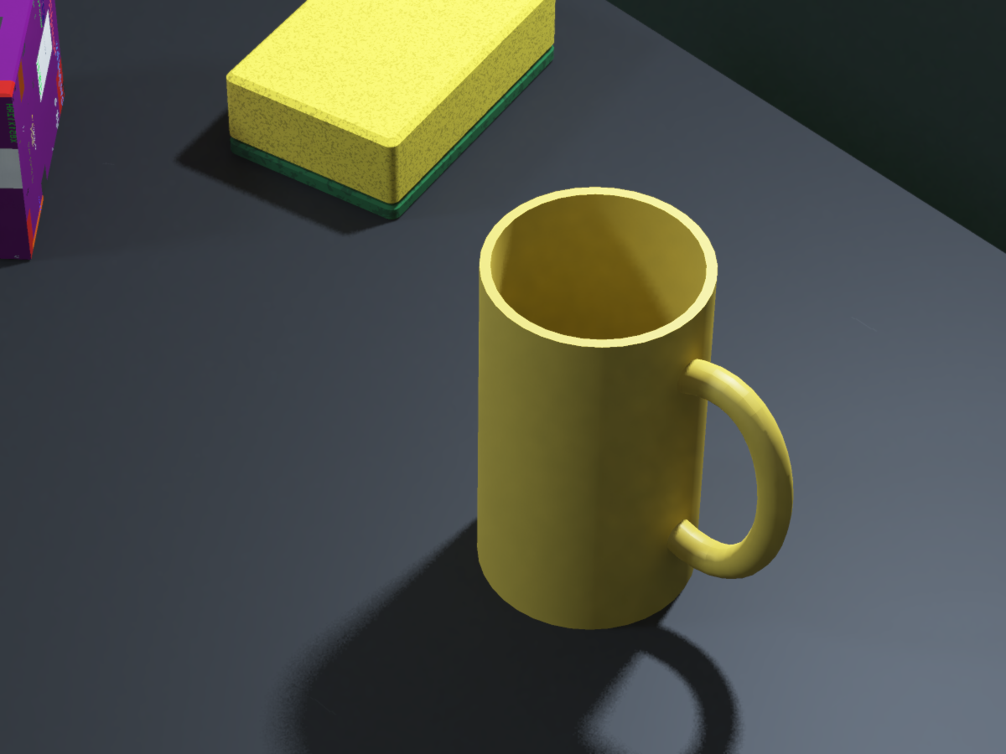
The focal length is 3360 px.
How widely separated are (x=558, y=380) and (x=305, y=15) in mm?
265

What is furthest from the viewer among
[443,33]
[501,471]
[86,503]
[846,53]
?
[846,53]

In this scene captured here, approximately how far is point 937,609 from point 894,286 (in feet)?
0.462

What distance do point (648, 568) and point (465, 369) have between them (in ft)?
0.393

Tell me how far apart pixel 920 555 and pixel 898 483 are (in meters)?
0.030

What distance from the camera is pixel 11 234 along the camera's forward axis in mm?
1088

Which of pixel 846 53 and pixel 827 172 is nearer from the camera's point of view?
pixel 827 172

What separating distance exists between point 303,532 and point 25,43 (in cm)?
18.8

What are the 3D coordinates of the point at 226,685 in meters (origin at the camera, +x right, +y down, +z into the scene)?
(-0.079, 0.089, 0.967)

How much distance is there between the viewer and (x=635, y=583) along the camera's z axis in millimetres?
974

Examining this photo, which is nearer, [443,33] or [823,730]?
[823,730]

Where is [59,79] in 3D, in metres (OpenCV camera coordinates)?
(-0.151, -0.101, 1.145)

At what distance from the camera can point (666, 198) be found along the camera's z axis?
1.122 m

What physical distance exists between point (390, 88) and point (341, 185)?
0.119 ft

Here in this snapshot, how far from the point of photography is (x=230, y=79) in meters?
1.113

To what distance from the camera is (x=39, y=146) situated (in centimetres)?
110.6

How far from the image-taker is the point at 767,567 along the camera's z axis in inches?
39.46

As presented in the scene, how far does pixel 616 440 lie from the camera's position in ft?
3.050

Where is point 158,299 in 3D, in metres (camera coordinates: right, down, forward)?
(-0.111, -0.025, 1.084)

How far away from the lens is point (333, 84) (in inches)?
43.67

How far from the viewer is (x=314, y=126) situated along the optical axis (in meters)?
1.103

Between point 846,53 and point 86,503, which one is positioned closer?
point 86,503

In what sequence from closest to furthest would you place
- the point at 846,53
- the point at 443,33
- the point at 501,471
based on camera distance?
the point at 501,471
the point at 443,33
the point at 846,53
